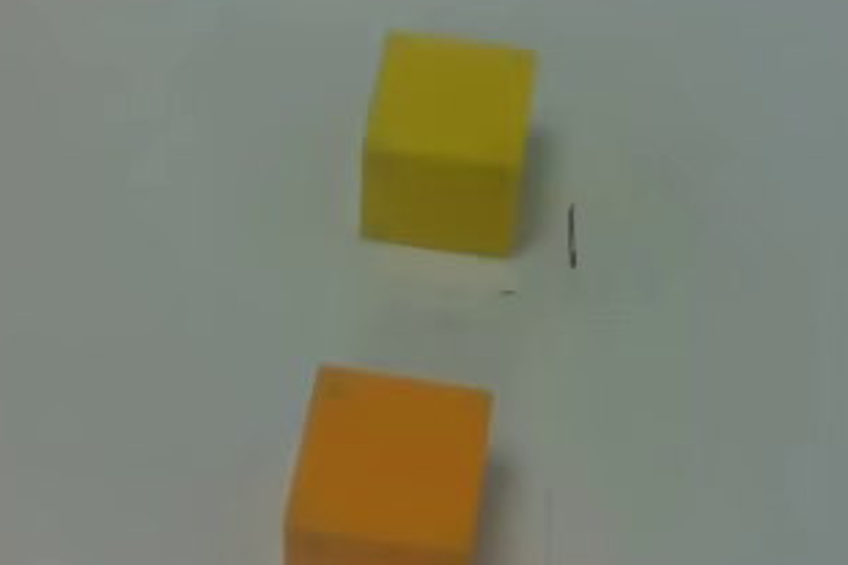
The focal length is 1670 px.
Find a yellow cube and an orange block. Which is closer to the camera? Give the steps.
Yellow cube: at (445, 141), depth ≈ 42.3 cm
Orange block: at (391, 464), depth ≈ 36.7 cm
Comparison: 36.7 < 42.3
Closer: orange block
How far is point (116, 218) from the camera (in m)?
0.453
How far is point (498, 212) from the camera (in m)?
0.437
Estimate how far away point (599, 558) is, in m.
0.402
